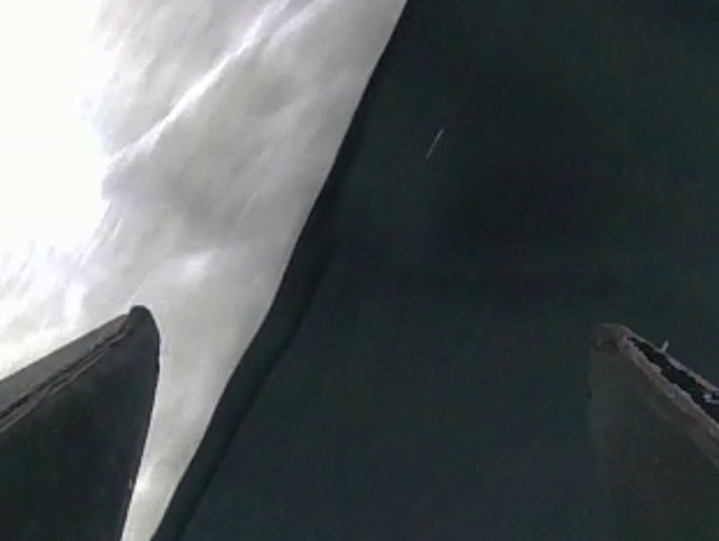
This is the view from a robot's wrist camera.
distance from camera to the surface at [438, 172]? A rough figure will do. around 21 cm
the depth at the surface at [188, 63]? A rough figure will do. around 20 cm
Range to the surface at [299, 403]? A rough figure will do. around 23 cm
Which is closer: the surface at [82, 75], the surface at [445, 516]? the surface at [82, 75]
